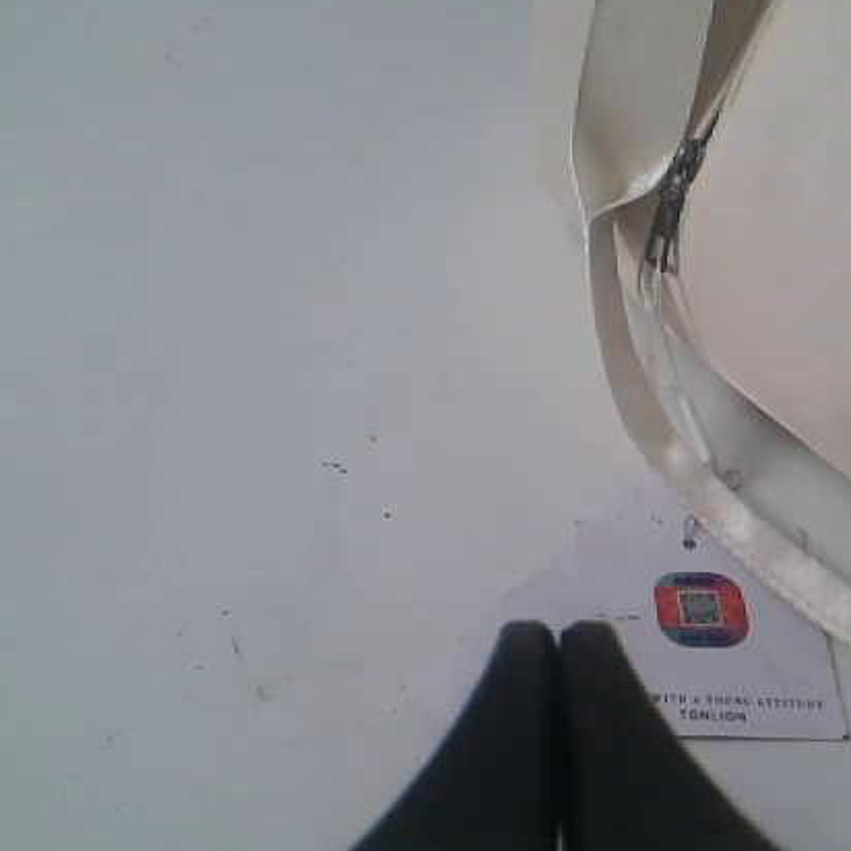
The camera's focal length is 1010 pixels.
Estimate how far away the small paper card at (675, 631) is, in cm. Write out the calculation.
True size: about 8.4 cm
Edges: (574, 539), (794, 739)
Size in the image = sqrt((794 - 574)^2 + (739 - 539)^2) = 297 px
Distance from the camera = focal length * true size / size in the image = 1010 * 8.4 / 297 = 28.6 cm
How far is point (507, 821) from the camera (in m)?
0.076
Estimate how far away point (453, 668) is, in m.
0.275
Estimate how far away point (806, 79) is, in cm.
26.2
